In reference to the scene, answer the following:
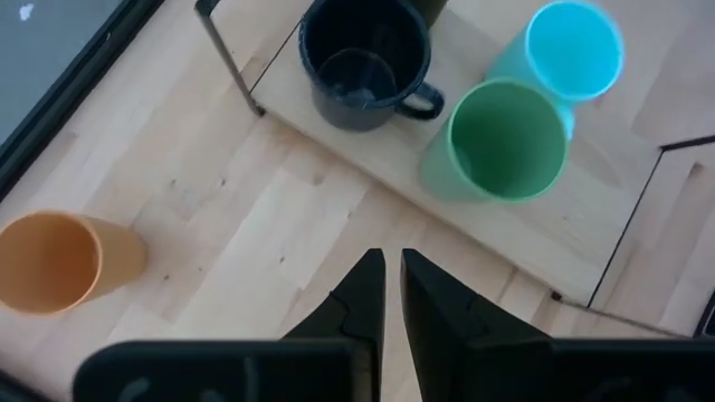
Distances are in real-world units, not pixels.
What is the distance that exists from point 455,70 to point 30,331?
0.492 meters

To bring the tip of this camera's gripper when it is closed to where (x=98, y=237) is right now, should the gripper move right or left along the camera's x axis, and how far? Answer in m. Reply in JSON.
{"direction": "left", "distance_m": 0.207}

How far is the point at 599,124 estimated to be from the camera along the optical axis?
1.277 feet

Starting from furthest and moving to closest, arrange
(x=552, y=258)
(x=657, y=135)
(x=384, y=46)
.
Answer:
(x=657, y=135) > (x=552, y=258) > (x=384, y=46)

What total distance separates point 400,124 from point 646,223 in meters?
0.330

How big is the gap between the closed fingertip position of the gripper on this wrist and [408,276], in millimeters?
19

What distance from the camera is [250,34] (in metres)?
0.400

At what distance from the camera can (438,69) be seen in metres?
0.374

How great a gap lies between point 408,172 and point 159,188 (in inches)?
10.11

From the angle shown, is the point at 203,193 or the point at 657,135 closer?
the point at 203,193

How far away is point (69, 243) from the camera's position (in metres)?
0.324

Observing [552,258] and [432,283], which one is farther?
[552,258]

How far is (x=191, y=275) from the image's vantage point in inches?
14.49

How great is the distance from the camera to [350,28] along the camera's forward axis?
1.053ft

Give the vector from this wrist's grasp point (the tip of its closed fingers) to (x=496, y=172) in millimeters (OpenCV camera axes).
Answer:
(112, -48, 213)

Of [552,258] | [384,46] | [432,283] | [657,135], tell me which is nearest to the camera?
[432,283]

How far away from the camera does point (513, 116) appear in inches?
10.96

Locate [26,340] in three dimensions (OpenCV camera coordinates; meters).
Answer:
(-0.320, 0.130, 0.344)

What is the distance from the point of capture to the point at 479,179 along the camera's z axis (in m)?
0.351

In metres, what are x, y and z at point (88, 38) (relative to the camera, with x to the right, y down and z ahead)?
(-0.276, -0.169, 0.363)

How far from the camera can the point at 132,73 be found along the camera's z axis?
381 mm

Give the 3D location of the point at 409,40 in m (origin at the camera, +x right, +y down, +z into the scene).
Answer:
(0.041, -0.137, 0.302)

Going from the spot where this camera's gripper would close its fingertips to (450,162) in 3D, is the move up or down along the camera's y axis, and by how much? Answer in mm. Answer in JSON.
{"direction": "up", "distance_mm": 47}

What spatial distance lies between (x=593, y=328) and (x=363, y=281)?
0.444 m

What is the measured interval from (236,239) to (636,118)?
0.498m

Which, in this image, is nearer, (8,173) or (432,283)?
(432,283)

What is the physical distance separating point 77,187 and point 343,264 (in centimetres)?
28.2
